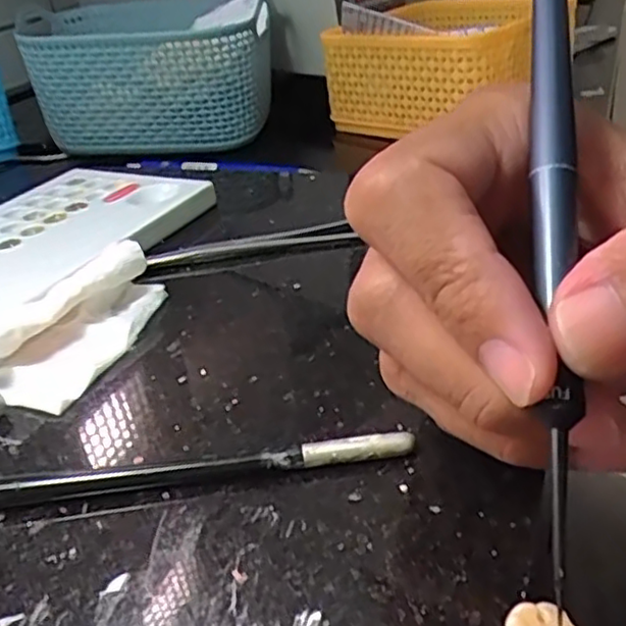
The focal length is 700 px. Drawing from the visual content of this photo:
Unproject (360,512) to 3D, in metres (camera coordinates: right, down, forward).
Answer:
(0.011, 0.047, 0.163)

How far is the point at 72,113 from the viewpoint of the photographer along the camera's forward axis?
475 millimetres

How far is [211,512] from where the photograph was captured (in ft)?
0.548

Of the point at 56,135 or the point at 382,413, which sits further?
the point at 56,135

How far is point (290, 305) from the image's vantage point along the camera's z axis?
9.78 inches

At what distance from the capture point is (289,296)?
0.253 meters

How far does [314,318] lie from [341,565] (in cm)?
10.3

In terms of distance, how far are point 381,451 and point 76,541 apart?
0.076 meters

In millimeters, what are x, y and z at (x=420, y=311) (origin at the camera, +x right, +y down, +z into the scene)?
(20, 0, 130)

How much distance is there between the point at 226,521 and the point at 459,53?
1.067 feet

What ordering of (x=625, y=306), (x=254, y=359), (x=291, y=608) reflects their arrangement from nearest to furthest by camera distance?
(x=625, y=306) < (x=291, y=608) < (x=254, y=359)

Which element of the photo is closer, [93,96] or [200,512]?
[200,512]

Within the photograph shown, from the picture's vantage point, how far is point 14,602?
0.151 m

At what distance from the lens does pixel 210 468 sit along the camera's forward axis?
175mm

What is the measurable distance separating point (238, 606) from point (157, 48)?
37.2cm

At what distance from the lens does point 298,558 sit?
0.154 metres

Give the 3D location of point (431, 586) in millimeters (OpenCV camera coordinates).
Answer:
(25, 57, 145)

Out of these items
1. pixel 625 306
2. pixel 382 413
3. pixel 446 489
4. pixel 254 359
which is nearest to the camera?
pixel 625 306

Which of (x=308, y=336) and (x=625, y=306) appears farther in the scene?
(x=308, y=336)

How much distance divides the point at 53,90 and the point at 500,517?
16.44 inches

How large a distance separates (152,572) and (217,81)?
1.165 ft

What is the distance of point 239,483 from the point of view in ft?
0.572

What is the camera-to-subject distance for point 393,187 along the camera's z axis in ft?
0.400
